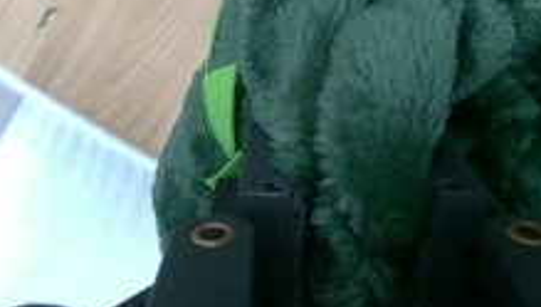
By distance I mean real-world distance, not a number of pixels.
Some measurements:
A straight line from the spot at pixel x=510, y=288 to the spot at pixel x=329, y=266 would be 0.03 m long.
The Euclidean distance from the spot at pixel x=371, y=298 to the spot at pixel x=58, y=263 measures 0.30 m.
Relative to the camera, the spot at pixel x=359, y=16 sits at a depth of 0.08 m.
